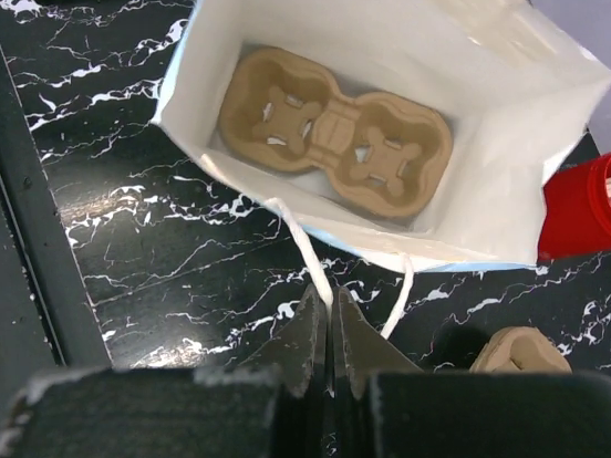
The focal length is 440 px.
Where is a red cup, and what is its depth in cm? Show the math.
Location: (581, 225)
Endpoints: (593, 159), (608, 249)
Apparent size = √((608 − 593)² + (249 − 159)²) = 91 px
Physical size ≈ 10.0 cm
Distance from the camera = focal length × physical size / apparent size = 440 × 10.0 / 91 = 48.4 cm
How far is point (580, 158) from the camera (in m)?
0.63
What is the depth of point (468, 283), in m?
0.55
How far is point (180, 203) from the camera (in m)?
0.47
